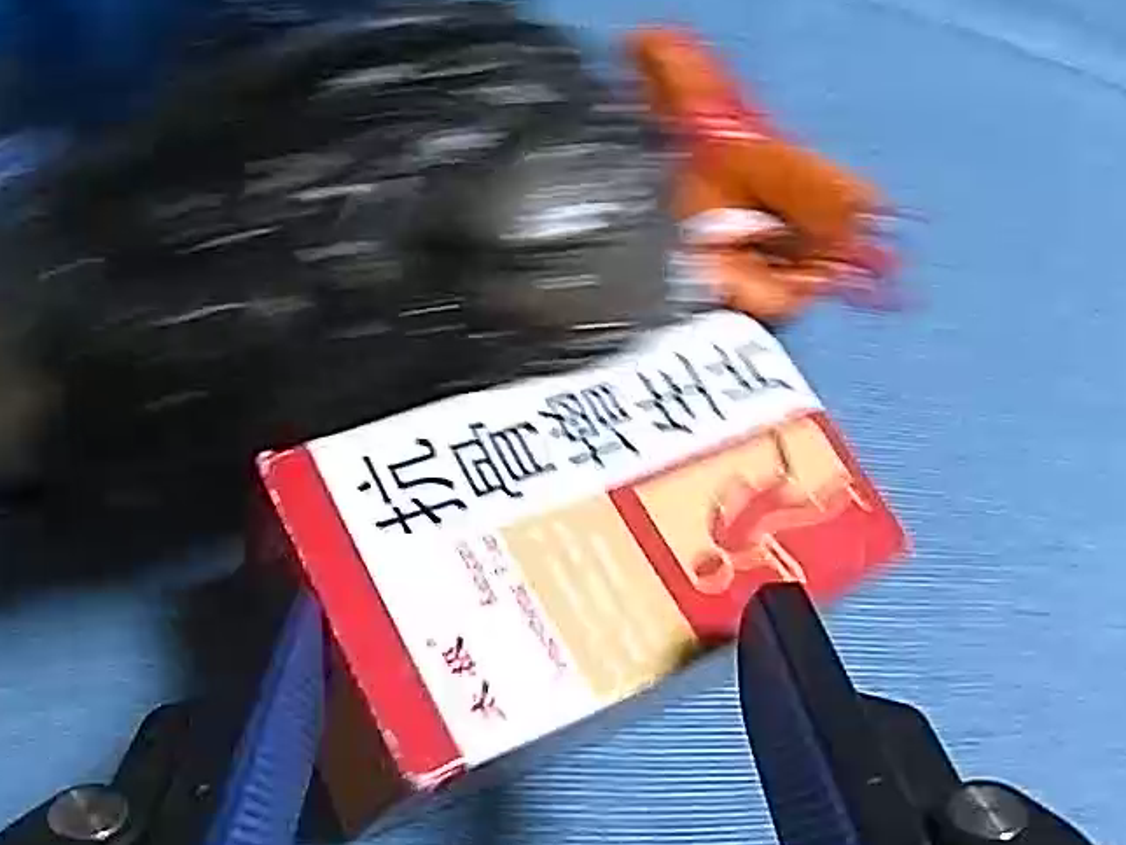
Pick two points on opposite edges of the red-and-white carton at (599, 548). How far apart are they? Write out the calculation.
Physical size ≈ 4.2 cm
Opposite edges: (525, 383), (660, 683)
Size in pixels = √((660 − 525)² + (683 − 383)²) = 329 px
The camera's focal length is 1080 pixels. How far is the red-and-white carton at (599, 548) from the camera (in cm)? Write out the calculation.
Depth = focal length × physical size / size in pixels = 1080 × 4.2 / 329 = 13.8 cm
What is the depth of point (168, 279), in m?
0.136
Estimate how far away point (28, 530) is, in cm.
17.5
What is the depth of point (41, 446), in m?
0.139
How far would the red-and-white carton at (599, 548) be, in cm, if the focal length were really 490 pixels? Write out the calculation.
Depth = focal length × physical size / size in pixels = 490 × 4.2 / 329 = 6.3 cm
